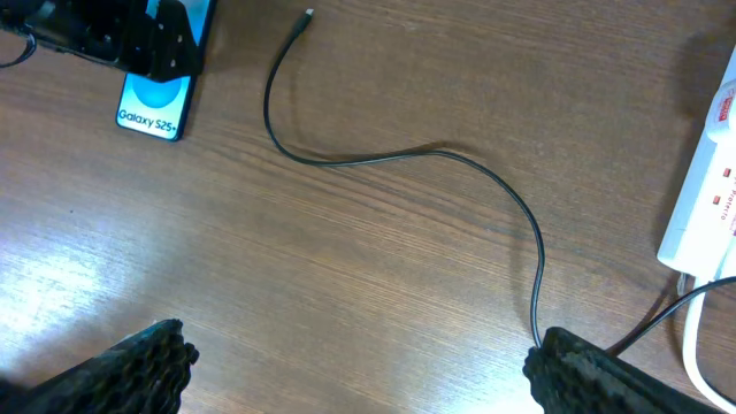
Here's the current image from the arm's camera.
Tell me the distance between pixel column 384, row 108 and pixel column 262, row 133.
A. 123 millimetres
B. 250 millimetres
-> A
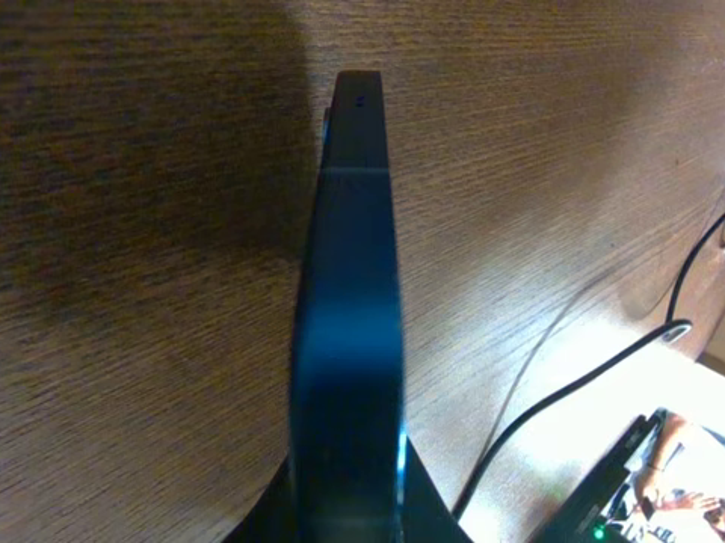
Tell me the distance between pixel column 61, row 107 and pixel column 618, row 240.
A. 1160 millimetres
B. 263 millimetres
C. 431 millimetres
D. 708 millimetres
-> B
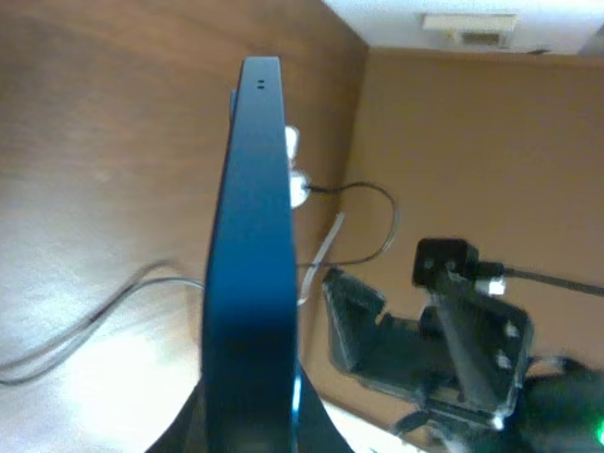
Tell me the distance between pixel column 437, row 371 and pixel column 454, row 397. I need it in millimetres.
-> 18 millimetres
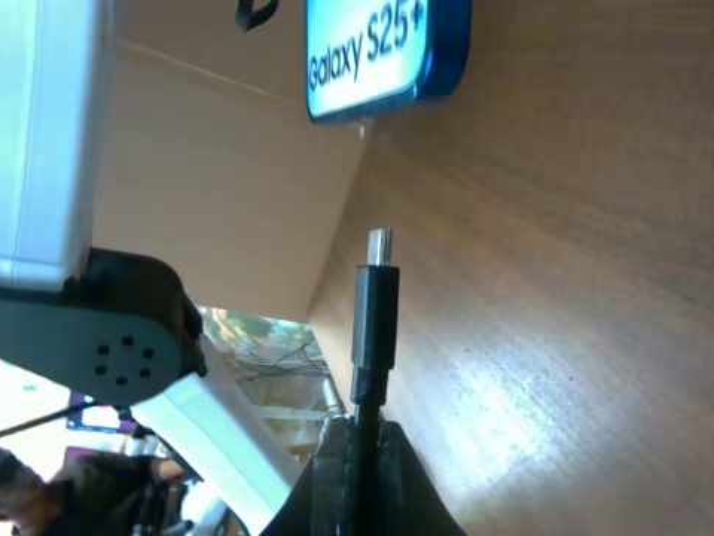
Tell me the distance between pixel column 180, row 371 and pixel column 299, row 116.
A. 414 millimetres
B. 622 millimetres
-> B
